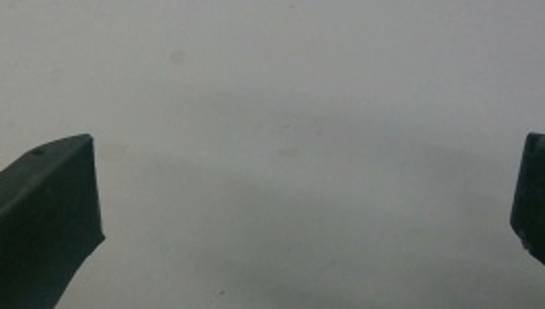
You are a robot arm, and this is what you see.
Compare the spot at pixel (383, 116) with the spot at pixel (441, 295): which one is closer to the camera?
spot at pixel (441, 295)
How far is the spot at pixel (284, 42) beyond the spot at pixel (428, 186) as seen from the camera (cm)? Digits only.
3.1
From where this photo was taken, how far away is the spot at pixel (352, 48) (cm)? Digits only.
15.0
Could you estimate how far the spot at pixel (262, 194) is from the camera (cm)? Digits only.
12.9
Estimate how far the spot at pixel (383, 116) lies from the spot at pixel (428, 186) in the physical scene. (Unit: cm) Digits only.
2.5
Distance of the spot at pixel (23, 112) from the lens (cm)? Digits only.
15.4
